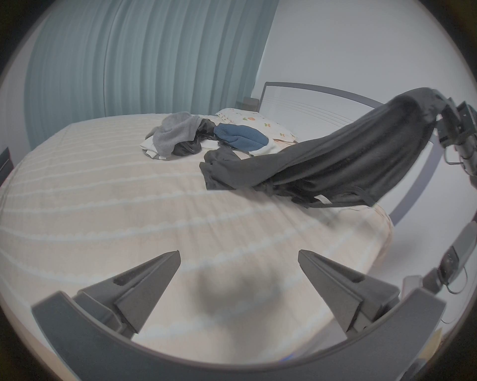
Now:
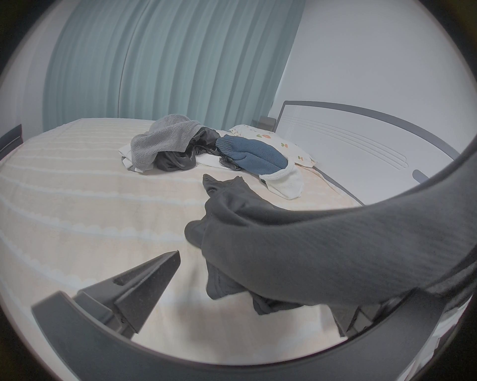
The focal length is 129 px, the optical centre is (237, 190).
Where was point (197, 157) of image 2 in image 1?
[201, 143]
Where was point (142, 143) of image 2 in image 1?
[164, 137]
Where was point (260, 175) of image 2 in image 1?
[249, 152]
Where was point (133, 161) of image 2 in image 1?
[159, 151]
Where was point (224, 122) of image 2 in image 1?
[210, 106]
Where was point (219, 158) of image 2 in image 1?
[217, 142]
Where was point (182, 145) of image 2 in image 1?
[192, 135]
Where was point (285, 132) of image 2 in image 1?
[267, 111]
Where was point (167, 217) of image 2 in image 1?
[197, 182]
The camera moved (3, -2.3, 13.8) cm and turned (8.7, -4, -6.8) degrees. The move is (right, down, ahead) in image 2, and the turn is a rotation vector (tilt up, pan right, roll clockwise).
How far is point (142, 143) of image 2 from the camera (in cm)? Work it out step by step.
Match in image 1: (164, 137)
Lens distortion: too large to triangulate
Depth ≈ 22.5 cm
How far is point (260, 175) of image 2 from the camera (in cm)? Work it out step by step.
Match in image 1: (249, 152)
Lens distortion: small
With the camera's turn undone = (249, 152) rotated by (-8.7, 4, 6.8) degrees = (261, 174)
Parallax in x = 261 - 260 = 1 px, too small to triangulate
Depth ≈ 36.6 cm
